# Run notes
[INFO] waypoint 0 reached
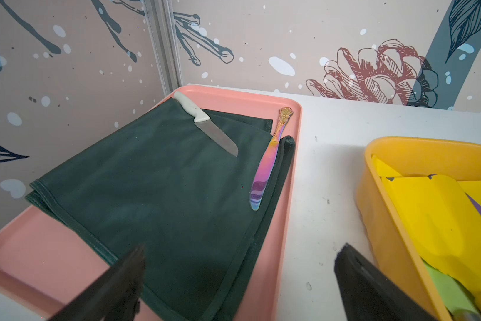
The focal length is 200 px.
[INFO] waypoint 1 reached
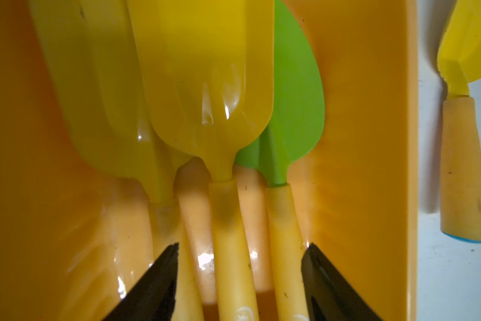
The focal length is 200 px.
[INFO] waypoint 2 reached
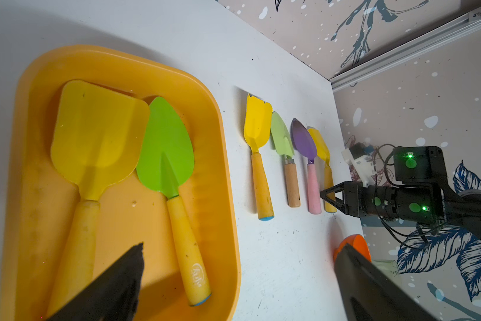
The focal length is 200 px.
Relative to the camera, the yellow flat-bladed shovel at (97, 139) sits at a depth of 7.2 inches.
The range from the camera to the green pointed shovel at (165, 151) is 9.1 inches.
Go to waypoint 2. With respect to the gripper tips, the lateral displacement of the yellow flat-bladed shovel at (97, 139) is 5.3 inches left.
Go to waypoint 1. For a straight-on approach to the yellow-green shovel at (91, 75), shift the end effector 2.7 inches left and 2.8 inches up.
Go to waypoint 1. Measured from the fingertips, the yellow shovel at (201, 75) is 3.3 inches away.
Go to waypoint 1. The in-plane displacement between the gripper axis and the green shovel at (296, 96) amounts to 1.3 inches right and 2.2 inches up.
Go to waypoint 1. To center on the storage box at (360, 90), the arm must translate right.
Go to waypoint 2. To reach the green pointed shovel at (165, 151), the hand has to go left.
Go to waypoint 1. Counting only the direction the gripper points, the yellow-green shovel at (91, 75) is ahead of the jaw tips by 1.2 inches.
